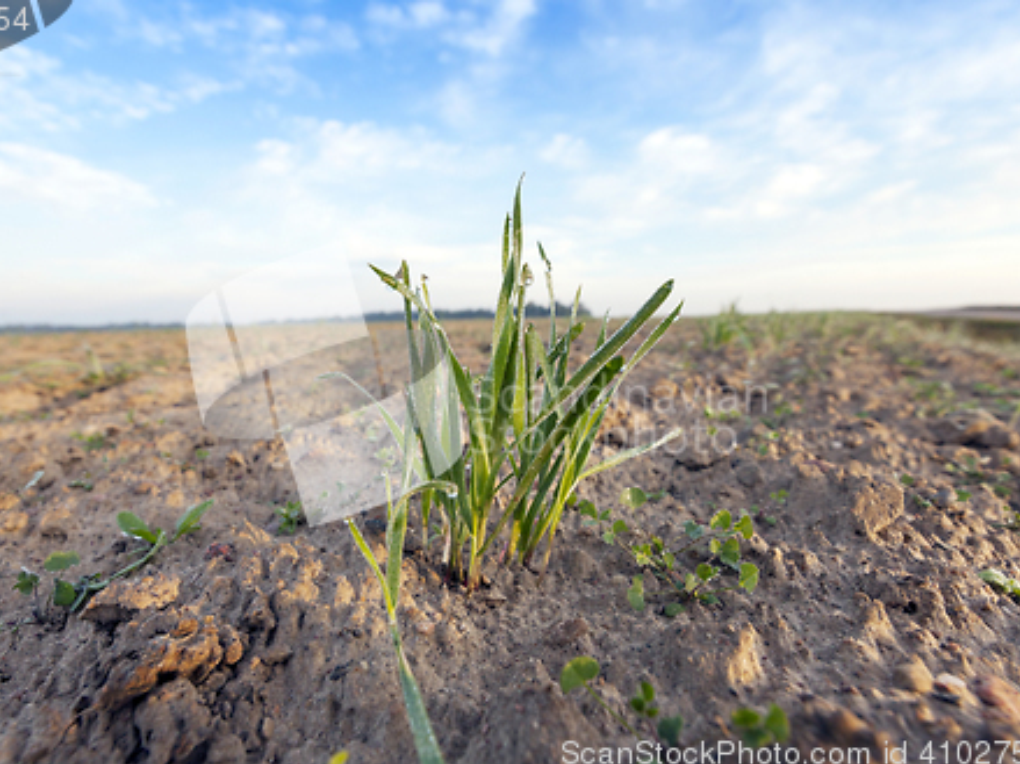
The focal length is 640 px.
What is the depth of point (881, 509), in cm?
29.1
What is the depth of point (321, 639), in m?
0.210
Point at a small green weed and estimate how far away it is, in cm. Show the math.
Location: (96, 579)
Endpoints: (26, 595), (212, 502)
Span in the image = sqrt((212 - 26)^2 + (595 - 502)^2) = 208 px
Real span ≈ 8.1 cm
Distance from the camera = focal length * real span / span in the image = 640 * 8.1 / 208 = 24.9 cm
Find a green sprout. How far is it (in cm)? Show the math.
Location: (516, 412)
Endpoints: (470, 588), (516, 193)
Span in the image = sqrt((516 - 470)^2 + (588 - 193)^2) = 398 px
Real span ≈ 13.8 cm
Distance from the camera = focal length * real span / span in the image = 640 * 13.8 / 398 = 22.2 cm
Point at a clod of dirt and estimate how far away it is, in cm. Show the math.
Location: (166, 662)
Endpoints: (98, 697), (217, 635)
Span in the image = sqrt((217 - 98)^2 + (697 - 635)^2) = 134 px
Real span ≈ 4.1 cm
Distance from the camera = focal length * real span / span in the image = 640 * 4.1 / 134 = 19.6 cm
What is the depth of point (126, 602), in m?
0.222
